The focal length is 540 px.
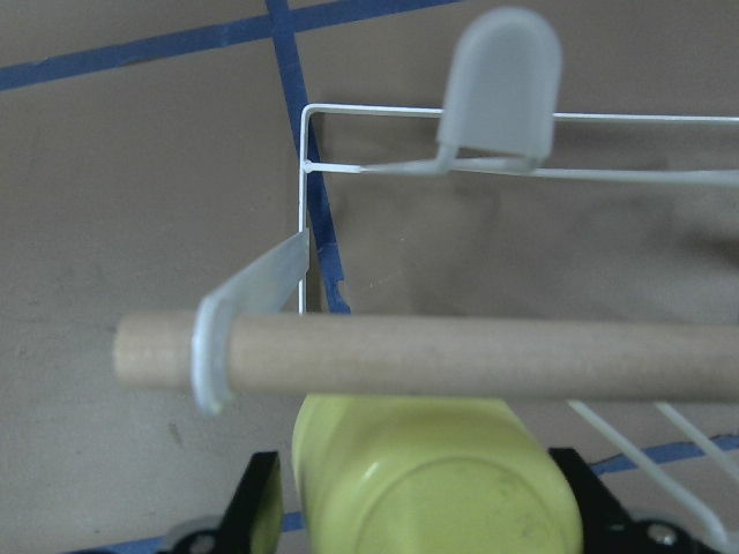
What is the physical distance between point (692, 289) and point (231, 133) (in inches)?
9.18

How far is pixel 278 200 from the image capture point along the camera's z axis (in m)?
0.253

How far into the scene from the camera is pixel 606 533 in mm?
113

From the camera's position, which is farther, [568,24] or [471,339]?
[568,24]

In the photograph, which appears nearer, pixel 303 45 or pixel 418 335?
pixel 418 335

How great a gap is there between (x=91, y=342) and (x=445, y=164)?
191 mm

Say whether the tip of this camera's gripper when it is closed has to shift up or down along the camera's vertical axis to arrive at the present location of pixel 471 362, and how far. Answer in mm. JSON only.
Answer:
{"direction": "up", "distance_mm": 44}

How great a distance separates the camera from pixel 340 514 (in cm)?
11.7

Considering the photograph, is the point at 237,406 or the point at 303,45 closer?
the point at 303,45

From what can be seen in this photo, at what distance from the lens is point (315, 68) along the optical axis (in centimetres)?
24.5

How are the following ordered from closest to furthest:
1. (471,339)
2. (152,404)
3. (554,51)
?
(471,339) < (554,51) < (152,404)

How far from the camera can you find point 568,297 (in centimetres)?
26.1

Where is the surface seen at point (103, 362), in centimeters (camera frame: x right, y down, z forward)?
(-13.2, 4.2, 26.4)

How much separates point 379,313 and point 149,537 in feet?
0.551

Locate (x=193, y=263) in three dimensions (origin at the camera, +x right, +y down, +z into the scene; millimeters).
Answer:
(-85, -6, 257)

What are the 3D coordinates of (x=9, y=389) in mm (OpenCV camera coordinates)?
(-180, 56, 265)

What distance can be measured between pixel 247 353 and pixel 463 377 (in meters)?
0.034

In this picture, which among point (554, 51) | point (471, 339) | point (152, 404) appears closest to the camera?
point (471, 339)

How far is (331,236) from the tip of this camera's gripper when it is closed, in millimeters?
127

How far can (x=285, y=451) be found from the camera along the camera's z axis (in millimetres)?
272

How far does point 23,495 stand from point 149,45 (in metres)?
0.233

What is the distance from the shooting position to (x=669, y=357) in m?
0.085

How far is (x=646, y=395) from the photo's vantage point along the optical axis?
8.6 cm

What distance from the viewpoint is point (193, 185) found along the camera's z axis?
0.827 ft

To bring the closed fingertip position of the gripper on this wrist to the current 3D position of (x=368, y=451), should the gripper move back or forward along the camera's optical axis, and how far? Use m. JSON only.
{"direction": "back", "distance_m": 0.041}

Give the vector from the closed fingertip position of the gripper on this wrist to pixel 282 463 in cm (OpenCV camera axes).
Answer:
(-5.7, 3.7, 11.2)

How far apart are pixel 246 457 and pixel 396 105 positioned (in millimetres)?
188
